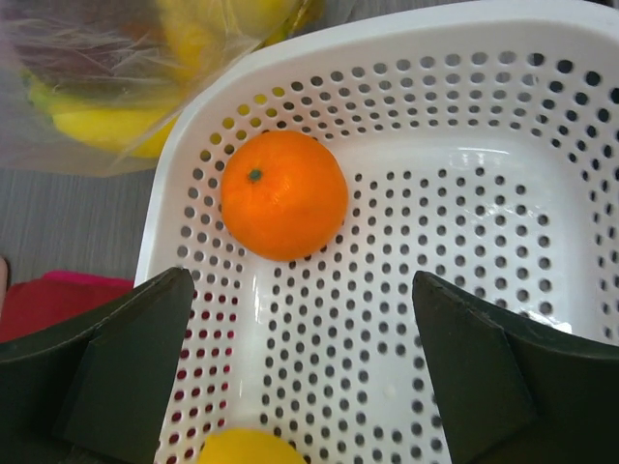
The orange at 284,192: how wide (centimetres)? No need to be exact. 7 centimetres.
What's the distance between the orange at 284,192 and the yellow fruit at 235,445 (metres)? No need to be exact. 0.14 metres.
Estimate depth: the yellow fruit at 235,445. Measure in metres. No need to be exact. 0.20 metres.
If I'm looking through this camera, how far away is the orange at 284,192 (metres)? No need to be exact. 0.19 metres.
